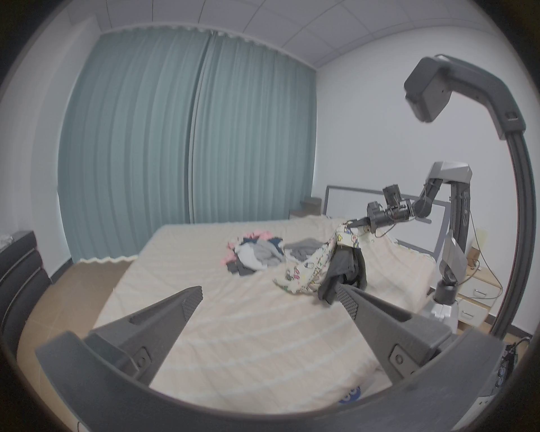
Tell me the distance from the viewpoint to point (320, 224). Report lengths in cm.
Approx. 145.5 cm
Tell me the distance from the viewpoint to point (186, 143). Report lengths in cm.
Approx. 126.7 cm
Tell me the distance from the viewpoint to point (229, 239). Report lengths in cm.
Approx. 105.3 cm
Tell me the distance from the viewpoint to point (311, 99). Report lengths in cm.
Approx. 185.5 cm
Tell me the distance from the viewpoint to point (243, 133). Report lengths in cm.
Approx. 154.2 cm
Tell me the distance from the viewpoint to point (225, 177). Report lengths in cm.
Approx. 156.8 cm
